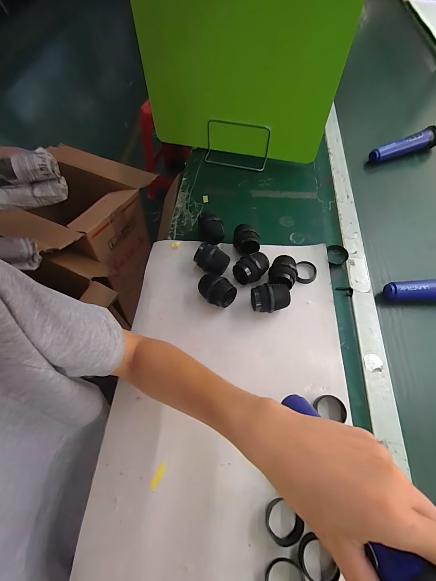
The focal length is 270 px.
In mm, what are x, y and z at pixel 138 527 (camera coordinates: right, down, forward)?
(-96, 288, 323)

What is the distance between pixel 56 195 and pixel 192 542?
2.412ft

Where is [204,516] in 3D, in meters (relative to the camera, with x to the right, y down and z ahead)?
(-0.016, 0.278, 0.327)

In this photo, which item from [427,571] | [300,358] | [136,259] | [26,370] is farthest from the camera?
[136,259]

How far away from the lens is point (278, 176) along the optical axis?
624 millimetres

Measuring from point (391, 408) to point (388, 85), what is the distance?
108.4cm

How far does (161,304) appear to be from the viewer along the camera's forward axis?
475mm

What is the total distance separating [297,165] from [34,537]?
808mm

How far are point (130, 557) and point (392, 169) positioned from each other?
0.877 m

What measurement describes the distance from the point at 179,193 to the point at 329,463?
572mm

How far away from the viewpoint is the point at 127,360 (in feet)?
1.080

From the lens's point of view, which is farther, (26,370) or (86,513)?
(86,513)

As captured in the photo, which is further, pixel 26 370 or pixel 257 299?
pixel 257 299

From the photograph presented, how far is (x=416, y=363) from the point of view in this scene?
48.2 cm

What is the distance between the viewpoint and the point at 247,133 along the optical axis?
2.124 feet

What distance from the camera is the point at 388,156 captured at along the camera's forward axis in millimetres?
649

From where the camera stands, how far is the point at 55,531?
14.95 inches

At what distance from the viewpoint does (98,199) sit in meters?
0.960

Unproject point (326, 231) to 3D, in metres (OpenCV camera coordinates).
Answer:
(0.218, -0.118, 0.538)

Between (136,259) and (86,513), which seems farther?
(136,259)

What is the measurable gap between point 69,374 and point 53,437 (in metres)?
0.133

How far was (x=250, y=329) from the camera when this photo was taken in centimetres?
43.5

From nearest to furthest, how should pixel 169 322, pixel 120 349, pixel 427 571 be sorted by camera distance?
pixel 427 571, pixel 120 349, pixel 169 322
